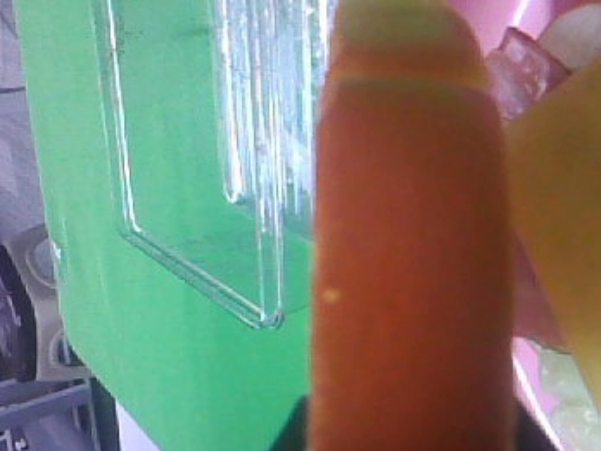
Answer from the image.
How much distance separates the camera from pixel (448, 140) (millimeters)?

Approximately 74 mm

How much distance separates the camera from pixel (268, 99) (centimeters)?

Approximately 34.9 cm

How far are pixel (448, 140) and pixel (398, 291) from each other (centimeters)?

Approximately 1.4 cm

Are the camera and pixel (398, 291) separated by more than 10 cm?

No

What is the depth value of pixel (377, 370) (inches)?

Approximately 2.8 in

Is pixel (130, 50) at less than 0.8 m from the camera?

Yes

